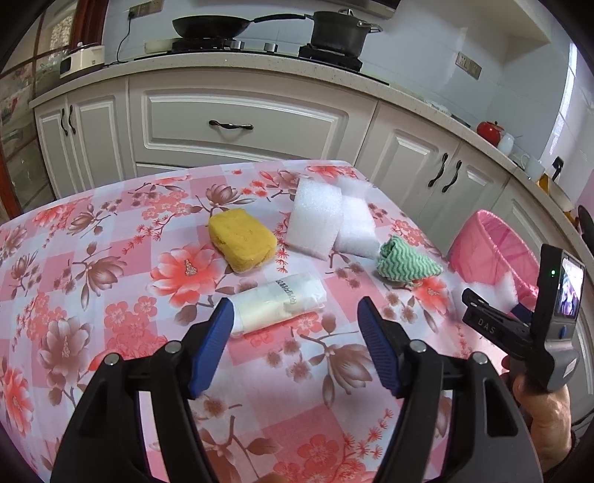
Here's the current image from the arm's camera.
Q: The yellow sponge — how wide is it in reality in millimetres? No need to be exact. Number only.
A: 51
